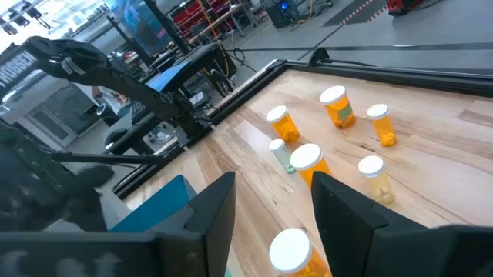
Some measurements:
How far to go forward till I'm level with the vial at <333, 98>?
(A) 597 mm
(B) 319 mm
(B) 319 mm
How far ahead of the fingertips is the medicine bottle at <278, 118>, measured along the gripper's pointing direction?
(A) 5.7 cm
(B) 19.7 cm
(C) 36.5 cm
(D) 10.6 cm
(C) 36.5 cm
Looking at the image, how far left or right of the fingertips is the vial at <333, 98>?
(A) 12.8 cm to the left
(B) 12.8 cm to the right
(B) 12.8 cm to the right
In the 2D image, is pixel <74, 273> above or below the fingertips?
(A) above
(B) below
(B) below
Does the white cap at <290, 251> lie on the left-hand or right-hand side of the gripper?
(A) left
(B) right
(B) right
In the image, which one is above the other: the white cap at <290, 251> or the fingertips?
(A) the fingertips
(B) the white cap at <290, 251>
(A) the fingertips
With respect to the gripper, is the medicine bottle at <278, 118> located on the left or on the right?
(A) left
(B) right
(B) right
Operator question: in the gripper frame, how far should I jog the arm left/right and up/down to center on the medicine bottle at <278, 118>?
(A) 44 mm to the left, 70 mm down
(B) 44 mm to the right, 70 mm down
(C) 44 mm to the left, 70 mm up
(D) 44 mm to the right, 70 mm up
(B) 44 mm to the right, 70 mm down
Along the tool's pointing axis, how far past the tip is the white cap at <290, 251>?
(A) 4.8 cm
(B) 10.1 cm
(B) 10.1 cm
